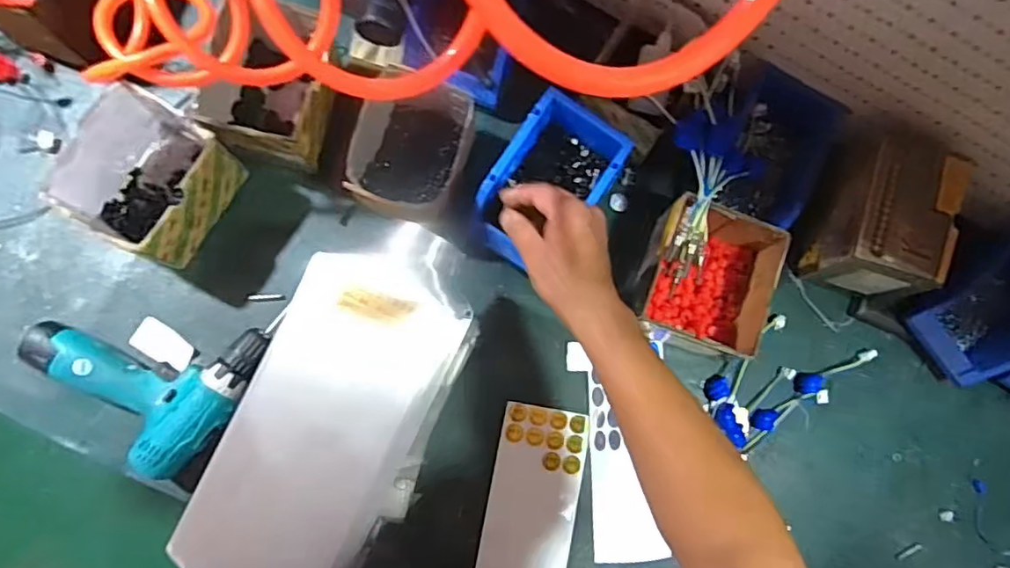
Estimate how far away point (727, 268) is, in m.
0.630
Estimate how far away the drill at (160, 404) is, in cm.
63.2
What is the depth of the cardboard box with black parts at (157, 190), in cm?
61.3
